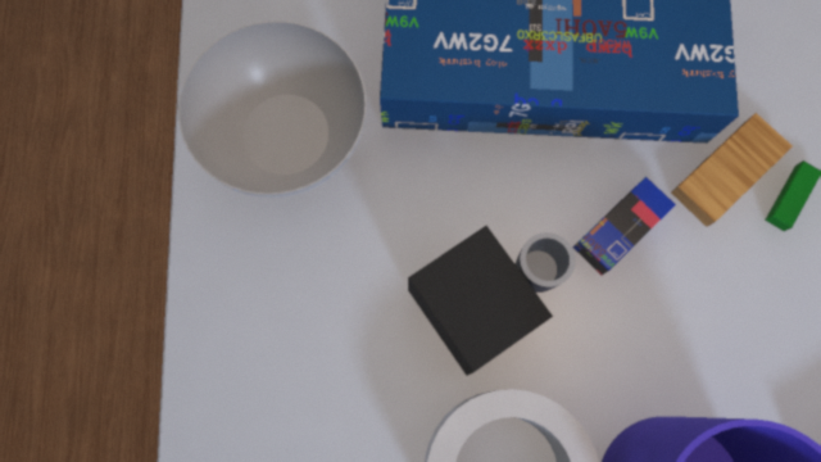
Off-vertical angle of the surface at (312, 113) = 89°
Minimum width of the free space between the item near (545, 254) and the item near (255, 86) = 14cm
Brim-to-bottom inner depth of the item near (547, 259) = 3cm
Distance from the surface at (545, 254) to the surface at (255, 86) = 26cm
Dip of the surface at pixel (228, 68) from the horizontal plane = 61°
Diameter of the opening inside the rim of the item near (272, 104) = 13cm
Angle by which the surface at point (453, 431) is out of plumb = 90°
